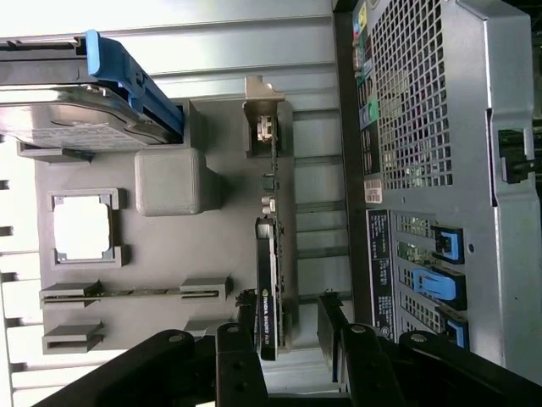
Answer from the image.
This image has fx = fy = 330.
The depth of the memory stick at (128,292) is 10.5 inches.
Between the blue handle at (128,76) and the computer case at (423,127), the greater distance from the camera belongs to the computer case.
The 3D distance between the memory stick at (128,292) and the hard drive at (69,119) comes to 6.1 inches.
